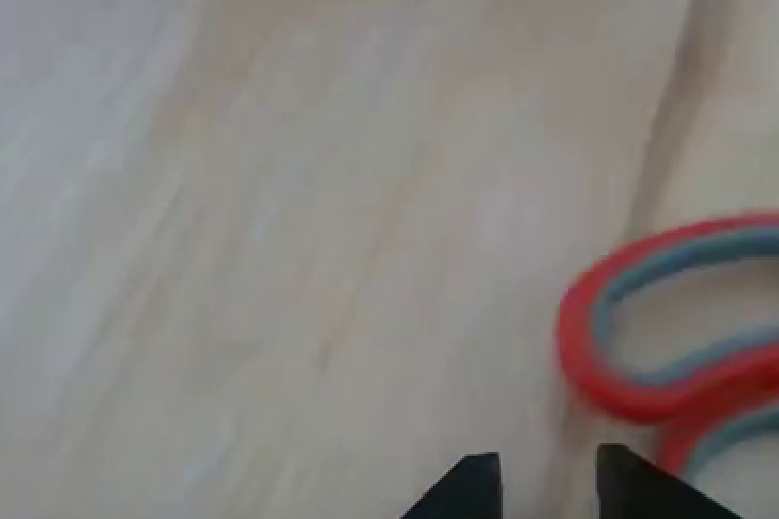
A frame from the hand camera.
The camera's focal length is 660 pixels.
(1) Is the handles located at (755, 356) left or right of the robot hand?
Solution: right
(2) How much approach distance remains between the fingertips and the handles located at (755, 356) (centimeters)? Number only.
Solution: 2.1
(3) up or down in the cam view to aim at the handles located at (755, 356)
Solution: up
